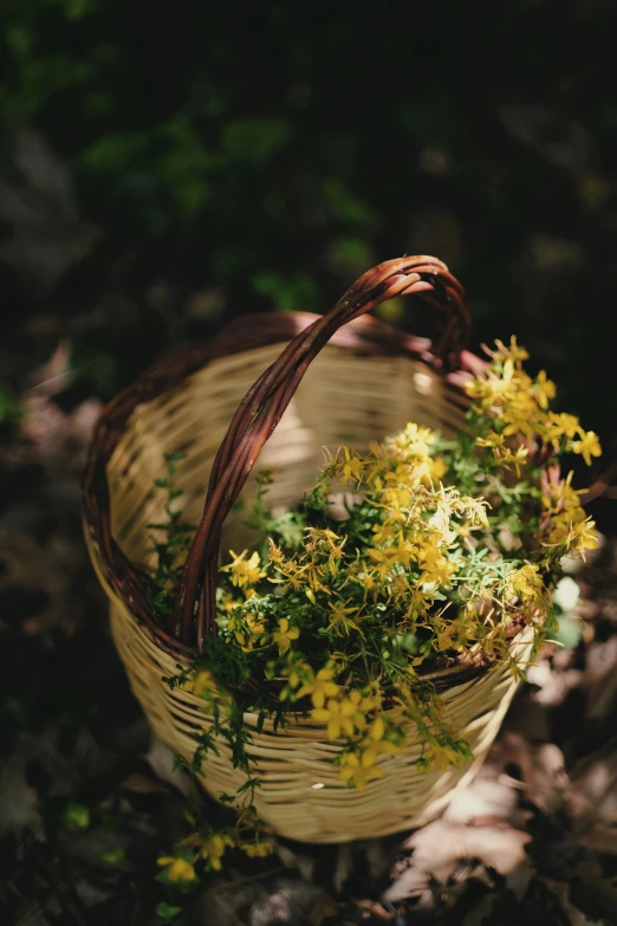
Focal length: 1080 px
the yellow flower cluster located at 524,410 depth from viewpoint (m): 0.632
farther from viewpoint the yellow flower located at 344,714 vs the plant spilling over basket edge: plant spilling over basket edge
measured distance the yellow flower located at 344,714 to the yellow flower cluster located at 524,410 (m): 0.220
depth reading for point 63,597 (m): 0.854
the basket handle located at 275,405 depth (m): 0.548
measured distance the plant spilling over basket edge located at 369,561 to the basket handle located at 275,405 (m): 0.112
range to point 64,538 (m): 0.885
